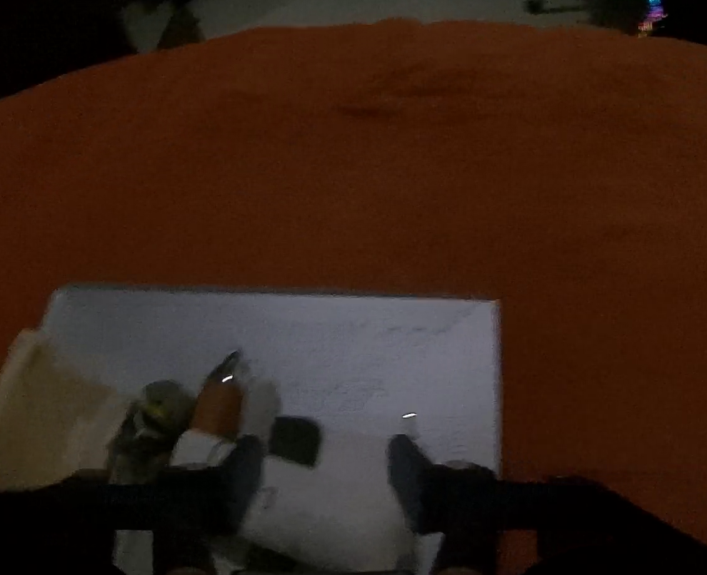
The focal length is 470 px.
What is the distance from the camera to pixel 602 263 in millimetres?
323

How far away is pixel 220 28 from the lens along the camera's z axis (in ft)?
5.27

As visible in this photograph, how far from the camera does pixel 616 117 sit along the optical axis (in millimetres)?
403

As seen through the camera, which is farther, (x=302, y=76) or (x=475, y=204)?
(x=302, y=76)

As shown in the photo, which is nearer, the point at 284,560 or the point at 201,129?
the point at 284,560

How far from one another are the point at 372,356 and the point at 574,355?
14.0cm

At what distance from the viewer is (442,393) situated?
263 millimetres

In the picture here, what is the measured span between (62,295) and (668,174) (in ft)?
1.87

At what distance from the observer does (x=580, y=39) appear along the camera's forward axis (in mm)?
477

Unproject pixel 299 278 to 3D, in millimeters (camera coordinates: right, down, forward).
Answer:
(-41, -7, 353)

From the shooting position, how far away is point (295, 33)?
55.4 centimetres

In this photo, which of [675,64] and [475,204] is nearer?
[475,204]

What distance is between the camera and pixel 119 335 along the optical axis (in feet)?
1.07

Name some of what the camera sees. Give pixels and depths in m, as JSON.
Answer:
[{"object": "white roll", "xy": [327, 513], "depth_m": 0.195}]

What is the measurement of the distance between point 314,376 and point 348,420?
0.04 meters

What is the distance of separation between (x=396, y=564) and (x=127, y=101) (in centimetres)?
62.1

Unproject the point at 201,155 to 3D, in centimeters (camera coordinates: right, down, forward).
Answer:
(-15.5, -13.9, 45.2)

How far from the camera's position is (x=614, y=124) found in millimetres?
398
